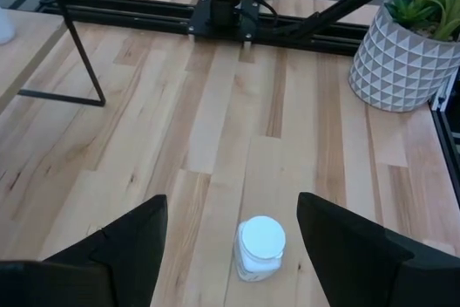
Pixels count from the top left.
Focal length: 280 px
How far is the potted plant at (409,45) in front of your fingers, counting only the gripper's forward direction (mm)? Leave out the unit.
295
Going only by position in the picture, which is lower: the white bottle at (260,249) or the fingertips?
the white bottle at (260,249)
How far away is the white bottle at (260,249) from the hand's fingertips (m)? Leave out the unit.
0.157
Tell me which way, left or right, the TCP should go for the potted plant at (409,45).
right
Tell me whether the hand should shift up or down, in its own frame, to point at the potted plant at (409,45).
up
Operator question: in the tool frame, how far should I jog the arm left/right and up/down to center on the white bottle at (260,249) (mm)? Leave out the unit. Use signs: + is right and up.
[37, -105]
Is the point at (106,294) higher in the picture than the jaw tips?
no
